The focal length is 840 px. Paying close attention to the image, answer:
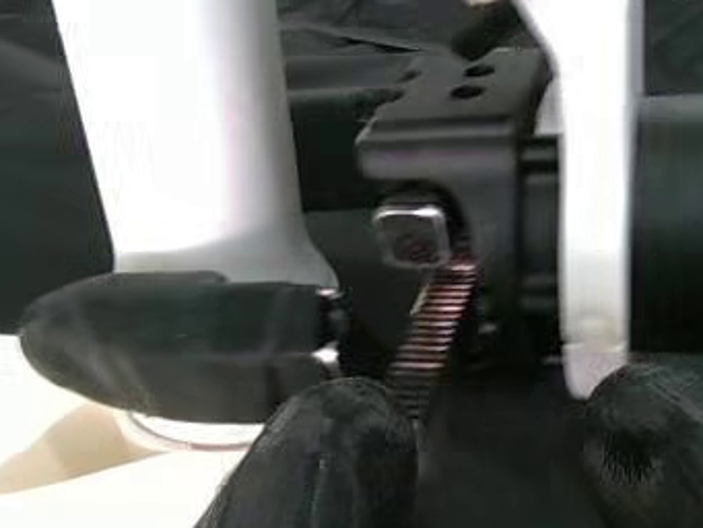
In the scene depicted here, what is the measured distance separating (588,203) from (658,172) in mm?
16

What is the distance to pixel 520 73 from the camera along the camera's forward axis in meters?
0.141

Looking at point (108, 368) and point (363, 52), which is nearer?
point (108, 368)

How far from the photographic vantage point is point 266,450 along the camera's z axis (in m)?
0.077

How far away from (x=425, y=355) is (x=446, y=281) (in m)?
0.015

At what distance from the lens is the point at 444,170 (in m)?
0.135

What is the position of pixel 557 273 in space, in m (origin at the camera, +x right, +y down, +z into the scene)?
(0.033, 0.002, 0.132)

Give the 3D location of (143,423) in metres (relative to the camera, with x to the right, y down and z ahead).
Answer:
(-0.040, 0.031, 0.165)

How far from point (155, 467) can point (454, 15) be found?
0.097 m

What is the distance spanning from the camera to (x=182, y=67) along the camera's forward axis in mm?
156

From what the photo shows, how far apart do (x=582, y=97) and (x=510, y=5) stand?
0.017m

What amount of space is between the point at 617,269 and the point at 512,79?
3.7 centimetres

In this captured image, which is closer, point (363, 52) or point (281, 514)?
point (281, 514)

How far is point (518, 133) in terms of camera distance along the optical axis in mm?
131

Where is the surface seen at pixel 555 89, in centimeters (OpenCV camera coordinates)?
(3.3, -2.8, 13.5)

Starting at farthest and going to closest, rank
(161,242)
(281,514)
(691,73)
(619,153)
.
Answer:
(691,73), (161,242), (619,153), (281,514)

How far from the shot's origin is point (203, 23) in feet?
0.509

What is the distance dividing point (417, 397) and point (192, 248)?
0.191 ft

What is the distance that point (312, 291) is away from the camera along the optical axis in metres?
0.140

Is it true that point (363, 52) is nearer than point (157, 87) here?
No

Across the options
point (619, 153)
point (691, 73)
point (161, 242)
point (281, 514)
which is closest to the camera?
point (281, 514)

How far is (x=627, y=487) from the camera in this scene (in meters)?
0.084

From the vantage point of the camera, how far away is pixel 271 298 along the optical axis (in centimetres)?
14.0
